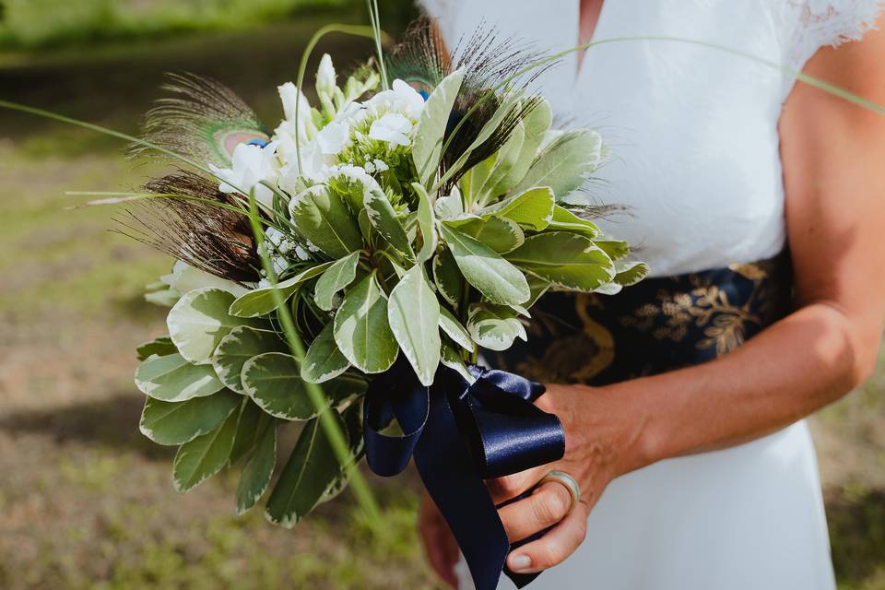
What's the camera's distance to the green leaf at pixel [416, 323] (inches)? 32.9 in.
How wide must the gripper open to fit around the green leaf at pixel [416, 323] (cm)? 3.4 cm.
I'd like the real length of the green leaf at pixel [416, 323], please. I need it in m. 0.080 m.
